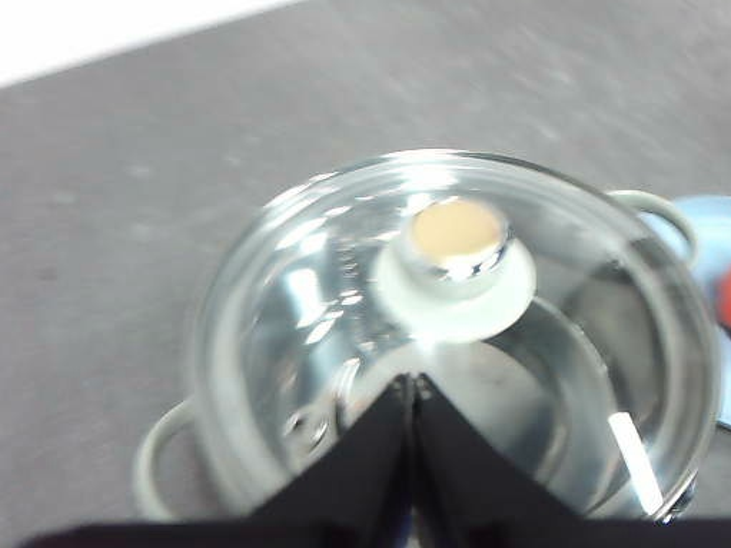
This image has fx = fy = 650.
Depth estimate for the lid @ column 315, row 305, please.
34.4 cm
Estimate the distance between the camera and point column 401, row 172.
37.7 cm
Find the depth of point column 492, row 425.
29.5 cm
